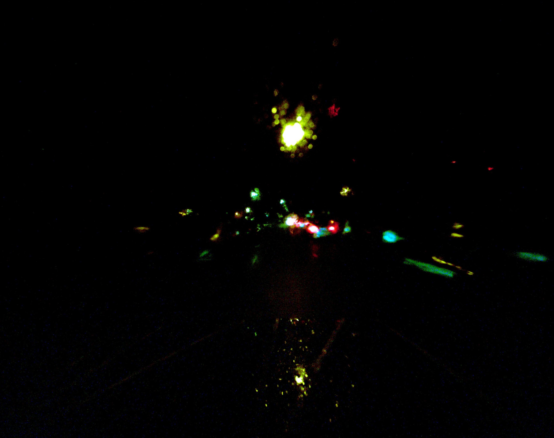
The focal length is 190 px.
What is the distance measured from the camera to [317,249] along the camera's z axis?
9.61 meters

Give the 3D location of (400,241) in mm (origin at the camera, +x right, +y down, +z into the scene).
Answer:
(6098, 1031, 9723)

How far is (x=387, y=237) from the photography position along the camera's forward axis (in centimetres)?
983

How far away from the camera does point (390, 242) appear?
9825mm

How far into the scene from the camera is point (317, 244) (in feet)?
36.7

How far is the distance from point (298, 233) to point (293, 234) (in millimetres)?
896

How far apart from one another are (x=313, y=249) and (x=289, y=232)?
1213 cm

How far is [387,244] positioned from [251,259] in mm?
7136

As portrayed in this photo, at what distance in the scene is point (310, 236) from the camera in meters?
16.0

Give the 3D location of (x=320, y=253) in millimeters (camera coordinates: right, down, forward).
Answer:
(1877, 1433, 8713)

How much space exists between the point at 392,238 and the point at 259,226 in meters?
11.6

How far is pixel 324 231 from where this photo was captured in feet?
42.3

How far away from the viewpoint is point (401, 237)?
968cm

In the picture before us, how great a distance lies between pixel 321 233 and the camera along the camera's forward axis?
1278 cm

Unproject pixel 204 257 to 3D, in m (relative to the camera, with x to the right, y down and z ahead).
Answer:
(-2.40, 1.18, 6.30)

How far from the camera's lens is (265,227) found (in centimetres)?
3099
